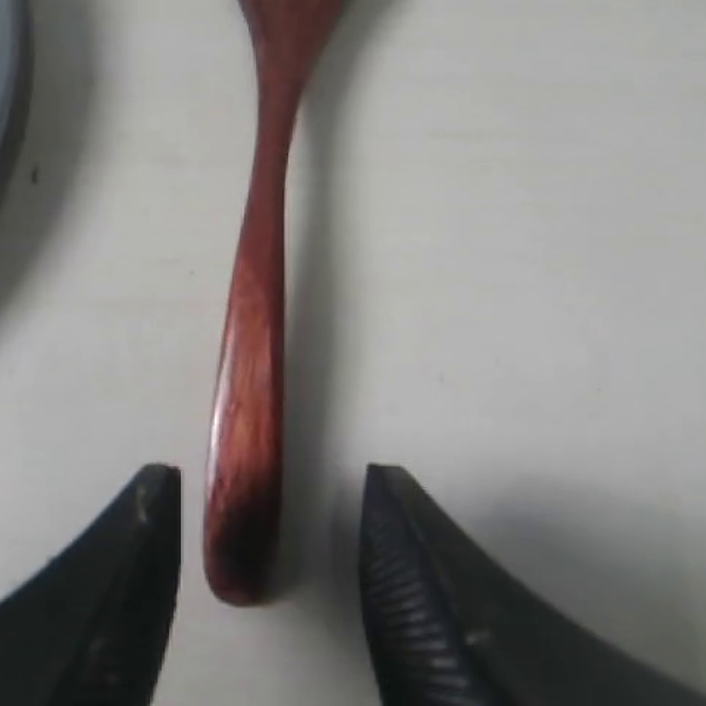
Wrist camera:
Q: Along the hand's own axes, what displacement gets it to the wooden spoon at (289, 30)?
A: Right by 0.4 cm, then up by 7.7 cm, then forward by 7.5 cm.
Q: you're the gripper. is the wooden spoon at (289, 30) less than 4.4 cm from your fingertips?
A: No.
